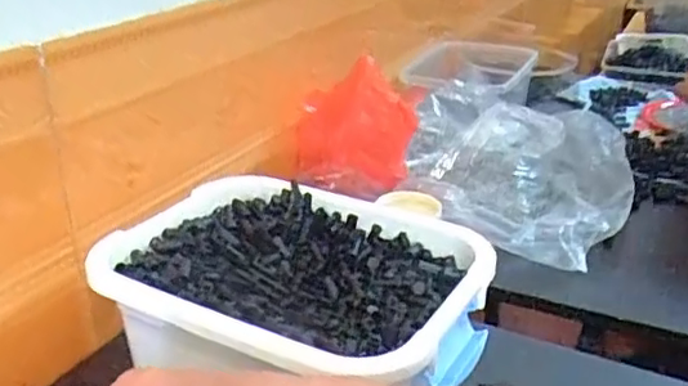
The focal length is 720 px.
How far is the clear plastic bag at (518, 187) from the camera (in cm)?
81.9
